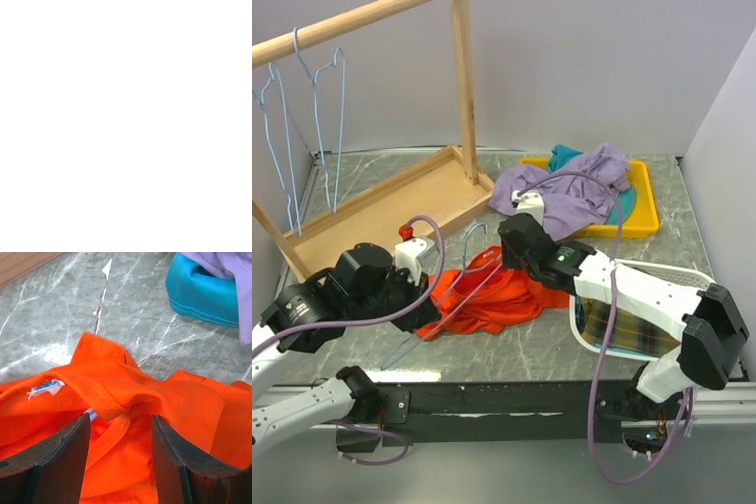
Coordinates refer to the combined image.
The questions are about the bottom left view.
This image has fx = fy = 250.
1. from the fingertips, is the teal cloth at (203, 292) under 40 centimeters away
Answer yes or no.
Yes.
